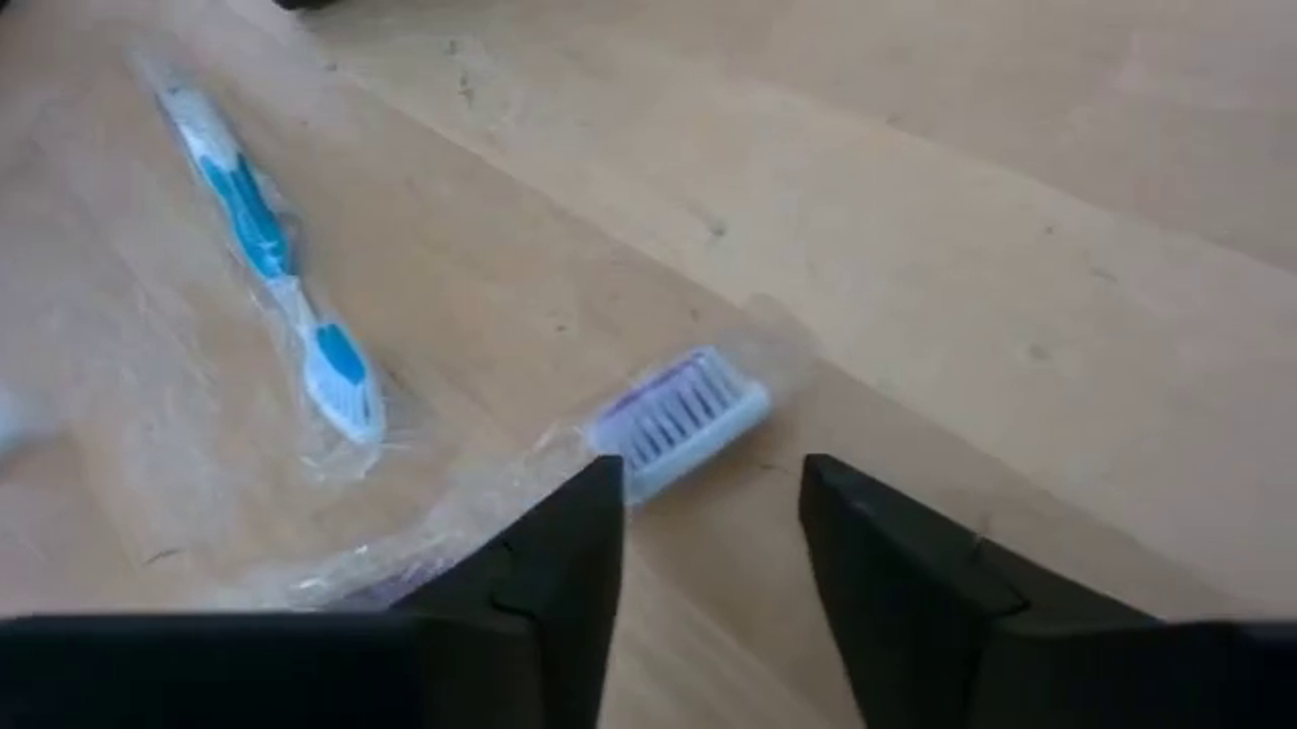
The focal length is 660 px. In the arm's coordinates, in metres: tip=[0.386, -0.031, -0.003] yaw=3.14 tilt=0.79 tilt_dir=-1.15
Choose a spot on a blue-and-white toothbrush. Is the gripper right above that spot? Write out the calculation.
Blue-and-white toothbrush: at (274, 256)
Going straight down, the gripper lands at: (721, 484)
Error right in the image ~ -0.115 m
Error up in the image ~ 0.065 m
Image right, in the arm's axes = (cos(yaw), sin(yaw)) = (cos(3.14), sin(3.14)) = (-1.000, 0.002)
Image up, in the arm's axes = (-sin(yaw), cos(yaw)) = (-0.002, -1.000)
Move = error right * image right + error up * image up = -0.115 * (-1.000, 0.002) + 0.065 * (-0.002, -1.000) = (0.115, -0.065) m
New position = tip + move = (0.386, -0.031) + (0.115, -0.065) = (0.501, -0.096) m
Distance to move = sqrt(0.115**2 + (-0.065)**2) = 0.132 m
Lined up (within 0.02 m)? 0.132 >= 0.02, so no
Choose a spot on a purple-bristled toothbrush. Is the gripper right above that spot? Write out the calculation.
Purple-bristled toothbrush: at (679, 412)
Going straight down, the gripper lands at: (721, 484)
Error right in the image ~ -0.006 m
Error up in the image ~ 0.012 m
Image right, in the arm's axes = (cos(yaw), sin(yaw)) = (cos(3.14), sin(3.14)) = (-1.000, 0.002)
Image up, in the arm's axes = (-sin(yaw), cos(yaw)) = (-0.002, -1.000)
Move = error right * image right + error up * image up = -0.006 * (-1.000, 0.002) + 0.012 * (-0.002, -1.000) = (0.006, -0.012) m
New position = tip + move = (0.386, -0.031) + (0.006, -0.012) = (0.392, -0.043) m
Distance to move = sqrt(0.006**2 + (-0.012)**2) = 0.013 m
Lined up (within 0.02 m)? 0.013 < 0.02, so yes
